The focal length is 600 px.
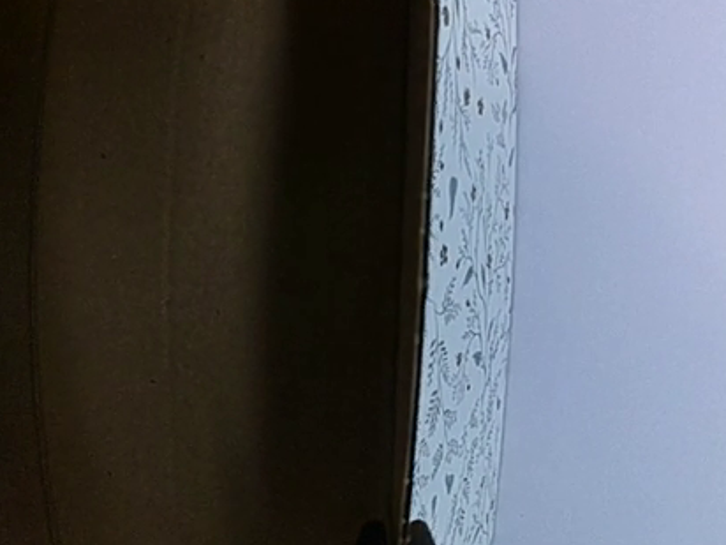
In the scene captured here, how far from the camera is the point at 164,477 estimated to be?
0.479 ft

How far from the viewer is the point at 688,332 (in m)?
0.581

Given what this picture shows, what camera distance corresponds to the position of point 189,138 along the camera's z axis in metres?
0.134

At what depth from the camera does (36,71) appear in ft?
0.433

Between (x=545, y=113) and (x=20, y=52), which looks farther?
(x=545, y=113)

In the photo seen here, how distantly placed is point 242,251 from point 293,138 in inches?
1.11

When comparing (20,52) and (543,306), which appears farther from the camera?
(543,306)

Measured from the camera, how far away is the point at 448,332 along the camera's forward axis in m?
0.463

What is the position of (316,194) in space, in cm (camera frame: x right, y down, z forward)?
(-1.0, -1.7, 13.1)

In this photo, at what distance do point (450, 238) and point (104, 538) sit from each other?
0.336m

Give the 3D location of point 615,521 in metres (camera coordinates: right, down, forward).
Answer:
(0.311, 0.314, 0.662)

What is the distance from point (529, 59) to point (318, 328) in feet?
1.809

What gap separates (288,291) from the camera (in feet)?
0.442

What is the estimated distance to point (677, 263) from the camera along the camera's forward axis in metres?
0.572

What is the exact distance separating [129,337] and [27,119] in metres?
0.061

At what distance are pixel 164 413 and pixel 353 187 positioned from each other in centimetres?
7.4

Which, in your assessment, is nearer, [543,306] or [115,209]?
[115,209]

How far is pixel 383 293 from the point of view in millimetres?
127

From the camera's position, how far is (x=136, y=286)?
141 mm

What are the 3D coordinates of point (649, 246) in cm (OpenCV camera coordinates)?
(30.0, -2.5, 58.2)

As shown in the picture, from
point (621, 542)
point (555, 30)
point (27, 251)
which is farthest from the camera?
point (621, 542)

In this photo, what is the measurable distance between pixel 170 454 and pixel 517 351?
0.578 metres

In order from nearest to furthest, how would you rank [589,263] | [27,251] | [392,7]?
[392,7] → [27,251] → [589,263]
